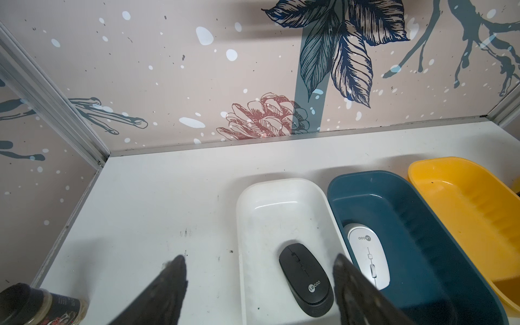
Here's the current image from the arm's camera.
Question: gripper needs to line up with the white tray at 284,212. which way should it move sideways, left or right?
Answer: Right.

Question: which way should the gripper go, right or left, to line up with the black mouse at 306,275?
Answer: Right.

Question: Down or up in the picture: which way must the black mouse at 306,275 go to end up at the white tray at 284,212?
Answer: Up.

